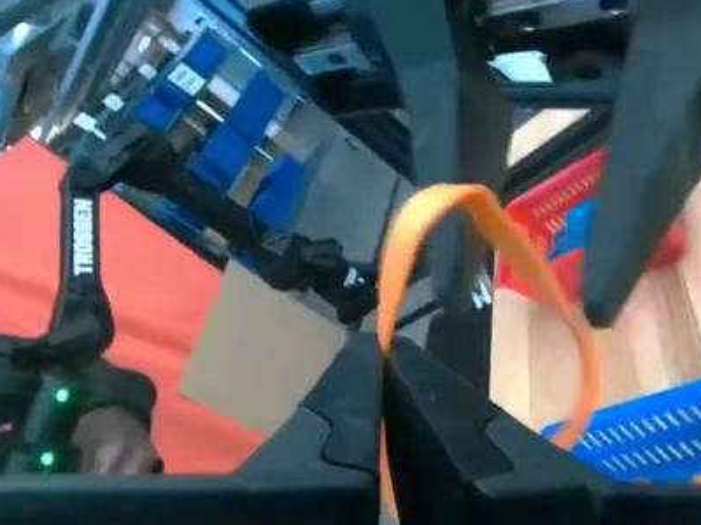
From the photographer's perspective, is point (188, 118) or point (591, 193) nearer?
point (591, 193)

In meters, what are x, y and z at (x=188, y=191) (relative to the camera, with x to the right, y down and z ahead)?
(-0.216, -0.094, 0.748)

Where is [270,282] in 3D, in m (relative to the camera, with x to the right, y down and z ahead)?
(-0.115, 0.029, 0.813)

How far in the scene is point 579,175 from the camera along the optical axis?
51.9 centimetres

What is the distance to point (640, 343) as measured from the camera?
1.370ft

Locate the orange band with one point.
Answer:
[388,312]

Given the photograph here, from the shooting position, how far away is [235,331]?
93.10 inches

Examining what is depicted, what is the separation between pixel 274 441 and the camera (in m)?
0.06

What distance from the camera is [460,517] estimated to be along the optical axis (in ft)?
0.21

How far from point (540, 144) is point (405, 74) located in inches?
23.02

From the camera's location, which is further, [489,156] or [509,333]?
[509,333]

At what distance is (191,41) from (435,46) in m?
4.12

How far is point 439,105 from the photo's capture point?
137mm

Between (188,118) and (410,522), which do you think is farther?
(188,118)

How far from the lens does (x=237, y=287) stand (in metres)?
2.52

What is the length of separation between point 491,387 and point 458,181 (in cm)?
42.2

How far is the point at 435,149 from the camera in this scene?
0.442 ft

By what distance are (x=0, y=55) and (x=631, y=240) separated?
4.88m
